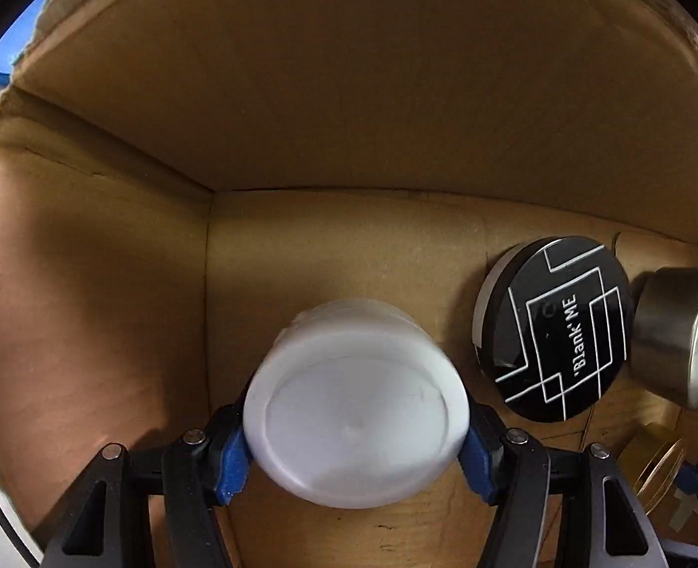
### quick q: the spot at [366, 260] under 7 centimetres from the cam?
no

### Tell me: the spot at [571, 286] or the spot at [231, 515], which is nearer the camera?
Looks like the spot at [571, 286].

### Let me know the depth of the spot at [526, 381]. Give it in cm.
The spot at [526, 381] sits about 9 centimetres away.

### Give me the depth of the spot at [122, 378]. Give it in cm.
Close to 7 centimetres.

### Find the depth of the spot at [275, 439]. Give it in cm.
I'd estimate 8 centimetres.

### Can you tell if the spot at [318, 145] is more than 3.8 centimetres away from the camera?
yes

